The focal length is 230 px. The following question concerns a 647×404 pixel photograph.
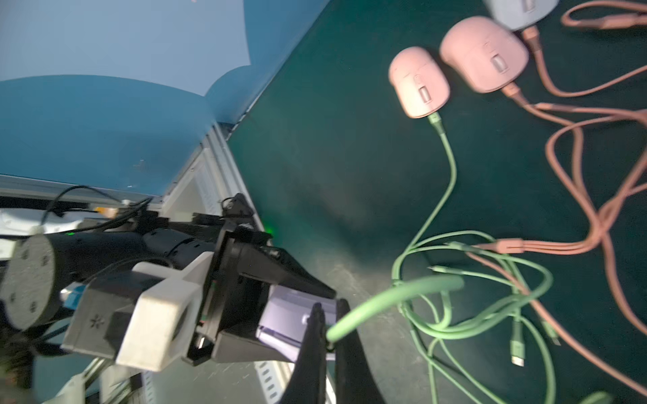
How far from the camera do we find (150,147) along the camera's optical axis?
55.5cm

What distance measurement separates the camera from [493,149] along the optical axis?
0.279 meters

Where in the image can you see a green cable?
(392,297)

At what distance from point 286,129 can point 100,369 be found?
81.8cm

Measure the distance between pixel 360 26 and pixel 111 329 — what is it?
484 mm

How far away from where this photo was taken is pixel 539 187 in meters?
0.250

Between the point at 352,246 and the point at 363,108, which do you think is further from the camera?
the point at 363,108

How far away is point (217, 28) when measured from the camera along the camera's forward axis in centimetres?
44.5

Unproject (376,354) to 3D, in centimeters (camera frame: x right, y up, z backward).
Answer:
(7.1, -20.6, -30.4)

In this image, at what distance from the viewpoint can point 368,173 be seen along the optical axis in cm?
35.5

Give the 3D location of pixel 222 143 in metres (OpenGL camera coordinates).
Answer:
(-0.249, 0.108, -0.557)

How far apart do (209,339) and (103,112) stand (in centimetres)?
52.1

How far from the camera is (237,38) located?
0.475 meters

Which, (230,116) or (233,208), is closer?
(233,208)

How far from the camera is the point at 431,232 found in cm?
29.7

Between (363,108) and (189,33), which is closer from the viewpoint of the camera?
(363,108)

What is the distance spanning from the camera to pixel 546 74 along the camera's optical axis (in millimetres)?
265

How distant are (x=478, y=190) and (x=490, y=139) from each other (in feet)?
0.202
